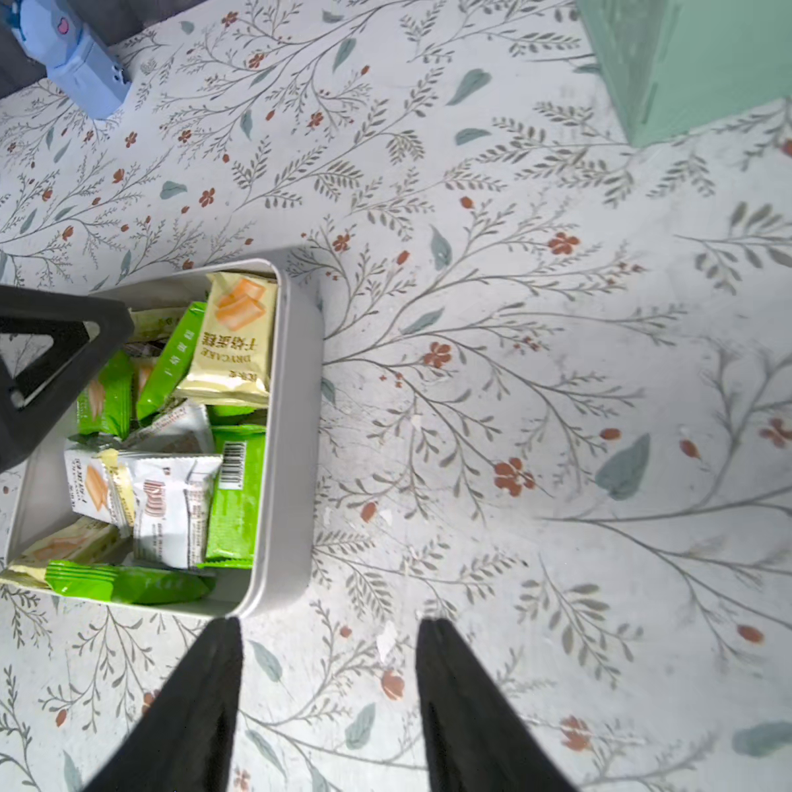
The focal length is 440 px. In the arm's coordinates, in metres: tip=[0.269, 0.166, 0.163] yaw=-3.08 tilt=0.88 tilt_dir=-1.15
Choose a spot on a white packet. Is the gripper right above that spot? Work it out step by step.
White packet: at (173, 482)
Going straight down, the gripper lands at: (451, 592)
Error right in the picture ≈ -0.132 m
Error up in the picture ≈ 0.049 m
Picture right, in the arm's axes = (cos(yaw), sin(yaw)) = (cos(-3.08), sin(-3.08)) = (-0.998, -0.062)
Picture up, in the arm's axes = (-sin(yaw), cos(yaw)) = (0.062, -0.998)
Move = error right * picture right + error up * picture up = -0.132 * (-0.998, -0.062) + 0.049 * (0.062, -0.998) = (0.135, -0.041) m
New position = tip + move = (0.269, 0.166) + (0.135, -0.041) = (0.404, 0.125) m
Distance to move = sqrt(0.135^2 + (-0.041)^2) = 0.141 m
Lined up (within 0.02 m)? 0.141 >= 0.02, so no
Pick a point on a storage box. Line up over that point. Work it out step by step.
Storage box: at (257, 589)
Going straight down, the gripper lands at: (451, 592)
Error right in the picture ≈ -0.082 m
Error up in the picture ≈ 0.001 m
Picture right, in the arm's axes = (cos(yaw), sin(yaw)) = (cos(-3.08), sin(-3.08)) = (-0.998, -0.062)
Picture up, in the arm's axes = (-sin(yaw), cos(yaw)) = (0.062, -0.998)
Move = error right * picture right + error up * picture up = -0.082 * (-0.998, -0.062) + 0.001 * (0.062, -0.998) = (0.082, 0.004) m
New position = tip + move = (0.269, 0.166) + (0.082, 0.004) = (0.351, 0.170) m
Distance to move = sqrt(0.082^2 + 0.004^2) = 0.082 m
Lined up before the move (within 0.02 m)? 0.082 >= 0.02, so no
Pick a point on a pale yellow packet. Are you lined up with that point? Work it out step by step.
Pale yellow packet: at (226, 377)
Going straight down, the gripper lands at: (451, 592)
Error right in the picture ≈ -0.103 m
Error up in the picture ≈ 0.102 m
Picture right, in the arm's axes = (cos(yaw), sin(yaw)) = (cos(-3.08), sin(-3.08)) = (-0.998, -0.062)
Picture up, in the arm's axes = (-sin(yaw), cos(yaw)) = (0.062, -0.998)
Move = error right * picture right + error up * picture up = -0.103 * (-0.998, -0.062) + 0.102 * (0.062, -0.998) = (0.109, -0.095) m
New position = tip + move = (0.269, 0.166) + (0.109, -0.095) = (0.378, 0.071) m
Distance to move = sqrt(0.109^2 + (-0.095)^2) = 0.145 m
Lined up (within 0.02 m)? 0.145 >= 0.02, so no
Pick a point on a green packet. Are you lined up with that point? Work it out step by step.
Green packet: at (169, 372)
Going straight down, the gripper lands at: (451, 592)
Error right in the picture ≈ -0.147 m
Error up in the picture ≈ 0.111 m
Picture right, in the arm's axes = (cos(yaw), sin(yaw)) = (cos(-3.08), sin(-3.08)) = (-0.998, -0.062)
Picture up, in the arm's axes = (-sin(yaw), cos(yaw)) = (0.062, -0.998)
Move = error right * picture right + error up * picture up = -0.147 * (-0.998, -0.062) + 0.111 * (0.062, -0.998) = (0.154, -0.102) m
New position = tip + move = (0.269, 0.166) + (0.154, -0.102) = (0.423, 0.064) m
Distance to move = sqrt(0.154^2 + (-0.102)^2) = 0.185 m
Lined up (within 0.02 m)? 0.185 >= 0.02, so no
